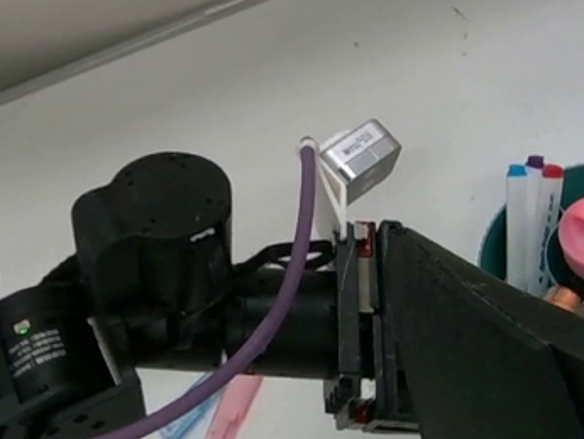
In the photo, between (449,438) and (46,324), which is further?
(46,324)

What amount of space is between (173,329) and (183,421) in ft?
1.001

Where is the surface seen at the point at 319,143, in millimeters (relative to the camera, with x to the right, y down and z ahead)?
(26, -77, 676)

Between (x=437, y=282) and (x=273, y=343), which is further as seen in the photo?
(x=273, y=343)

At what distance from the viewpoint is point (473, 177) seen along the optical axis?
592 mm

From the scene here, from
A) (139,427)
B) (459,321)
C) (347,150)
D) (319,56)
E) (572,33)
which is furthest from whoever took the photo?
(319,56)

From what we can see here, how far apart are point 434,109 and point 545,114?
3.81 inches

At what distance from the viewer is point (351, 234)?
1.128ft

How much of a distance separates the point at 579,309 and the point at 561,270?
0.079 ft

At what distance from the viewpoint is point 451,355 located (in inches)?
4.48

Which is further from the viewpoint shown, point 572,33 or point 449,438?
point 572,33

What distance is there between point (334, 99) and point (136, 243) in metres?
0.450

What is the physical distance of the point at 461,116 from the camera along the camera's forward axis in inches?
24.50

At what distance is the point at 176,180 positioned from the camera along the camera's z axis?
0.293 metres

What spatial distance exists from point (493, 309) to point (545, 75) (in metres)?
0.556

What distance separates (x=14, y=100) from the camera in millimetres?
948

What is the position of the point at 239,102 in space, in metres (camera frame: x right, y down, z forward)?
(-0.060, -0.132, 0.747)

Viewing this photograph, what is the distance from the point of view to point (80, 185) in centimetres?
80.2

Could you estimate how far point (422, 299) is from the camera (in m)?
0.128

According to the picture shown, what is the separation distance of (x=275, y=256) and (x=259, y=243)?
1.003ft

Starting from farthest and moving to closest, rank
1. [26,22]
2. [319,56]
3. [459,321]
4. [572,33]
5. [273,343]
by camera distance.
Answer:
[26,22] > [319,56] > [572,33] > [273,343] > [459,321]

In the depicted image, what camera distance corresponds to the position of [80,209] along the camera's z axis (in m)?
0.285

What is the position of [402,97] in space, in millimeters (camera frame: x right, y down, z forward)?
(105, -119, 657)
